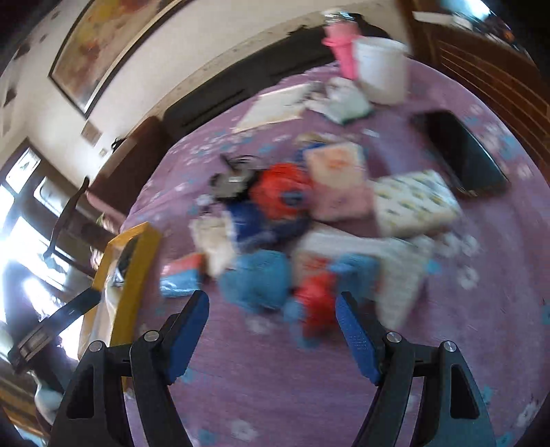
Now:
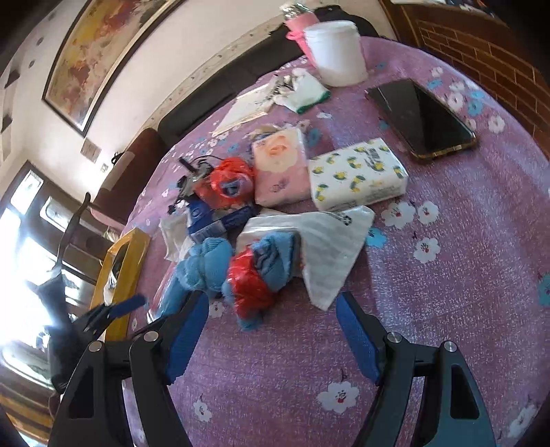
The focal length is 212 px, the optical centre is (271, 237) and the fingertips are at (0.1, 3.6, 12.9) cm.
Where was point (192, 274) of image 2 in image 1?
[245, 289]
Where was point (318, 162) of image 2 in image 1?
[382, 186]
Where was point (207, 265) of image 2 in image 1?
[265, 281]
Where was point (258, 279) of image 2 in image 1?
[332, 300]
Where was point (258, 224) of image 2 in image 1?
[325, 242]
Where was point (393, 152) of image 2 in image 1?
[446, 186]
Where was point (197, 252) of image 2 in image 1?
[249, 264]
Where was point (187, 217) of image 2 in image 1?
[226, 222]
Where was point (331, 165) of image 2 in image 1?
[395, 191]
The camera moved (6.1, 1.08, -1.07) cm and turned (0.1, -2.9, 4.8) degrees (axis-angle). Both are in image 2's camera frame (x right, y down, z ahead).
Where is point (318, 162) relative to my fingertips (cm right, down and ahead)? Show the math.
Match in image 1: (382, 186)
Lens distortion: too large to triangulate
Depth by eye ≈ 16.8 cm
Right of the camera ≈ 4.0 cm
Down from the camera ≈ -6.3 cm
Offset = (right, down, depth) - fingertips = (4.0, -6.3, 16.8) - (0.1, 3.6, 12.9) = (3.9, -9.9, 3.9) cm
Would closing now pinch that exact spot? no
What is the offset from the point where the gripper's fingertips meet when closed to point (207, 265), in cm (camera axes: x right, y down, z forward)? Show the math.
Match in image 1: (265, 281)
Lens distortion: small
Without the rotation = (265, 281) rotated by (-0.1, 2.9, -4.8) degrees = (279, 281)
Parallax in x = 279 - 207 = 72 px
Pixels from centre = 279 - 271 = 8 px
Depth = (focal length × move right - pixels from centre × move ahead) / parallax = (212 × 6.1 - 8 × (-1.07)) / 72 = (1293.2 - (-8.56)) / 72 = 1301.76 / 72 = 18.1 cm
Right of the camera ≈ -5.7 cm
Down from the camera ≈ 2.5 cm
Offset = (right, down, depth) - fingertips = (-5.7, 2.5, 18.1) - (0.1, 3.6, 12.9) = (-5.8, -1.1, 5.2) cm
Would closing now pinch that exact spot? no
